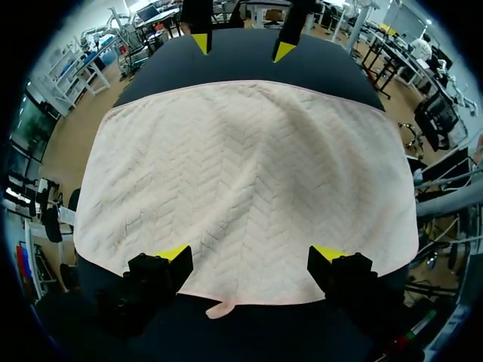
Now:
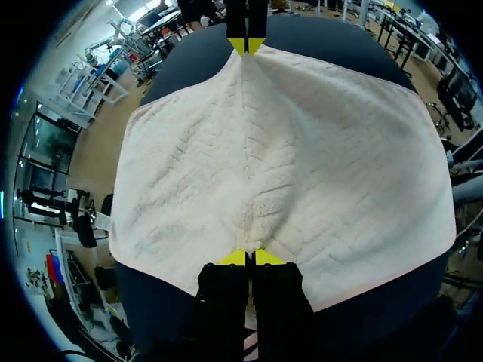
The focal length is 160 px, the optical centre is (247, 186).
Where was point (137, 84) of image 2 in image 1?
[120, 77]
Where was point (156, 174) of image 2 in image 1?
[118, 174]
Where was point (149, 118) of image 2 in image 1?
[120, 119]
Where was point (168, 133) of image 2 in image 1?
[134, 136]
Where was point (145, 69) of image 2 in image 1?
[130, 64]
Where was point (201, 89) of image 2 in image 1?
[170, 97]
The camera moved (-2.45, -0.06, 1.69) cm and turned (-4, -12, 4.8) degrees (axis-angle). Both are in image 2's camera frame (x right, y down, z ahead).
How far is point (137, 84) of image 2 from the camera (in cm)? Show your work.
Match in image 1: (120, 77)
Lens distortion: too large to triangulate
Depth by eye ≈ 163.6 cm
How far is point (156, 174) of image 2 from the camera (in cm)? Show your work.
Match in image 1: (118, 174)
Lens distortion: too large to triangulate
Depth by eye ≈ 21.6 cm
